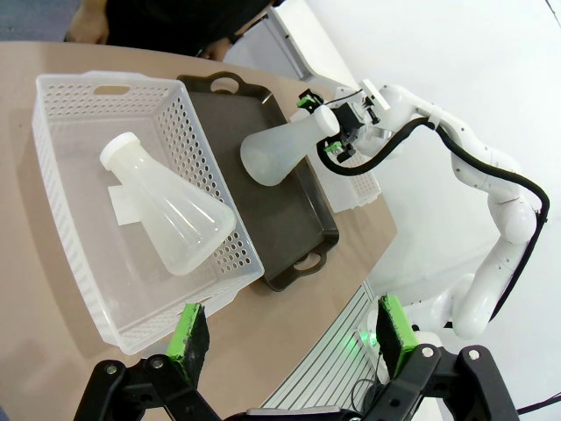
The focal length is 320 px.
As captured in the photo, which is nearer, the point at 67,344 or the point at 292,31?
the point at 67,344

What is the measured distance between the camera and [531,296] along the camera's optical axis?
1264 mm

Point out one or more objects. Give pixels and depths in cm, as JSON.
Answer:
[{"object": "flask", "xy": [168, 215], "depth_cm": 33.0}]

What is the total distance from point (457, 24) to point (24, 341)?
1.95 metres

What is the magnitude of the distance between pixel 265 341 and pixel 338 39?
1.76m

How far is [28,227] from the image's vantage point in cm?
24.9

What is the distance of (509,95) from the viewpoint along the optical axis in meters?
1.20

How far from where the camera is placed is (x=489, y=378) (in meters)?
0.08

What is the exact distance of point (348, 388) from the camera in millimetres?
815

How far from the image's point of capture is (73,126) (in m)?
0.32

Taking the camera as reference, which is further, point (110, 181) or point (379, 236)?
point (379, 236)

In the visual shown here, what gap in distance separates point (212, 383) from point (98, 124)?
0.37 m

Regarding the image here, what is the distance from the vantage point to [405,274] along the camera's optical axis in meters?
1.68

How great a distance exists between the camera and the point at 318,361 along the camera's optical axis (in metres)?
0.74

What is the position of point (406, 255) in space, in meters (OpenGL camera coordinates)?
(0.664, -0.165, -1.663)

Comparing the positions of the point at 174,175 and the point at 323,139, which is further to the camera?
the point at 323,139

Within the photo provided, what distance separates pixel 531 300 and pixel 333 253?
1330 millimetres

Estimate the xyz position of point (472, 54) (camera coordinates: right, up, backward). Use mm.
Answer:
(951, 876, -1259)
